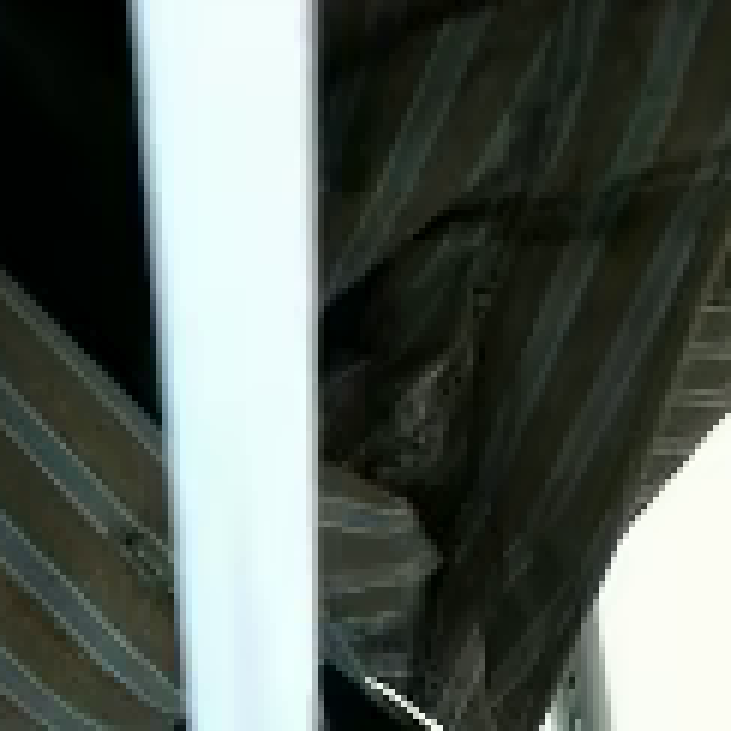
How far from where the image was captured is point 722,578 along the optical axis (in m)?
0.342

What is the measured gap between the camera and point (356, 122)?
29.0 cm

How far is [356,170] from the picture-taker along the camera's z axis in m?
0.290

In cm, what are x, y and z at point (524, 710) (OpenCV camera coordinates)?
(3.2, 6.9, 28.8)

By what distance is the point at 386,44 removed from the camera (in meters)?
0.291

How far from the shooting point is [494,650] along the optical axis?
0.289 meters

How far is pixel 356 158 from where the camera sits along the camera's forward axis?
0.950ft

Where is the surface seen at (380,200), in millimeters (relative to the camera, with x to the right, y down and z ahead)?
(3, -32, 290)

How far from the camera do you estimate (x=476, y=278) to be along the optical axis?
29.5 centimetres

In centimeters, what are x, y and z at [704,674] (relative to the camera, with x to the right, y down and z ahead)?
(7.9, 7.2, 33.6)

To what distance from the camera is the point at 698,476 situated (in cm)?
34.6

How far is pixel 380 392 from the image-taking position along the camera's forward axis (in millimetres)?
287
